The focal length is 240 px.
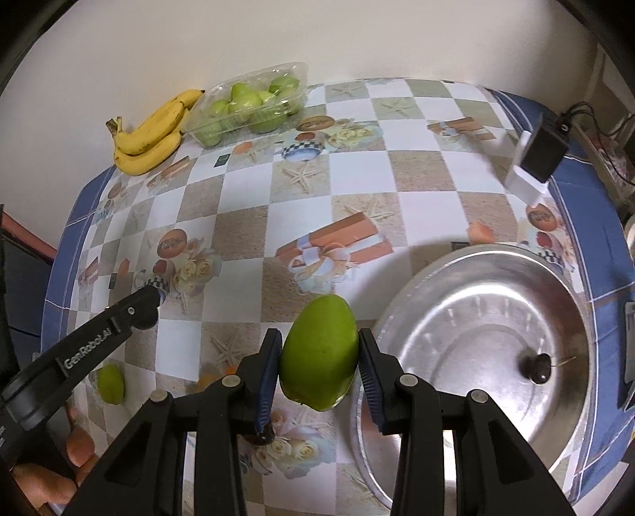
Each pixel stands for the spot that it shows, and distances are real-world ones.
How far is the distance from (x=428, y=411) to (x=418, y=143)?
282 millimetres

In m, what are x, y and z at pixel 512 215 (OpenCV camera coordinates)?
(0.210, -0.062, 0.193)

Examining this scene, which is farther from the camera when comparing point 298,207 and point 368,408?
point 298,207

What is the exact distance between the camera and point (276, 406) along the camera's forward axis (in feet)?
0.603

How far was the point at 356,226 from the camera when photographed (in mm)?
223

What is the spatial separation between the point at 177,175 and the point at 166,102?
0.195 m

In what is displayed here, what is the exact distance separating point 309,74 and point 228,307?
1.256 feet

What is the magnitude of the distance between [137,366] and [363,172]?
349mm

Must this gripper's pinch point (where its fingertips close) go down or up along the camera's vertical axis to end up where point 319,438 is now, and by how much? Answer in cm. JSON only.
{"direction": "down", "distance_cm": 10.0}

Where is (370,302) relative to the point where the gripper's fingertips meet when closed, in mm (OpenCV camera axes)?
(44, -12, 69)

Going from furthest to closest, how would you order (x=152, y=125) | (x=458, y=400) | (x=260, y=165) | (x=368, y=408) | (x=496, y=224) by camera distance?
(x=152, y=125), (x=260, y=165), (x=496, y=224), (x=368, y=408), (x=458, y=400)

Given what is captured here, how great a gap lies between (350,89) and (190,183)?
0.283m

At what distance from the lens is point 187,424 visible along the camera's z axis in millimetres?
63

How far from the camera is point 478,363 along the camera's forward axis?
0.160m

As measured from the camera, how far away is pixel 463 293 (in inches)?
7.01

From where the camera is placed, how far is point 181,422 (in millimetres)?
63

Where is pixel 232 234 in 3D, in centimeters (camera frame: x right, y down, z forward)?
(-9.0, -4.1, 24.8)

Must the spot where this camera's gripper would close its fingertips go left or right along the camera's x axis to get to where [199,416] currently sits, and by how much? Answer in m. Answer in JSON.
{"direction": "left", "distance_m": 0.037}

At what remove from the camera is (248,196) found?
0.261 m

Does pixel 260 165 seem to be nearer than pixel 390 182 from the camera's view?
No

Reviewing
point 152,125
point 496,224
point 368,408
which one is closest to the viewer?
point 368,408

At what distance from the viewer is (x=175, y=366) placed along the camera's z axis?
21.3 cm

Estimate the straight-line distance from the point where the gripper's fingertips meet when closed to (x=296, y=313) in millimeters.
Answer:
80

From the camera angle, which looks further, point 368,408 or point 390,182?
point 390,182

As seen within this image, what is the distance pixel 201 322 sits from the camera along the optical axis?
223 millimetres

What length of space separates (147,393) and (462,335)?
332mm

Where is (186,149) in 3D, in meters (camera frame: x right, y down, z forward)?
(-0.226, -0.216, 0.340)
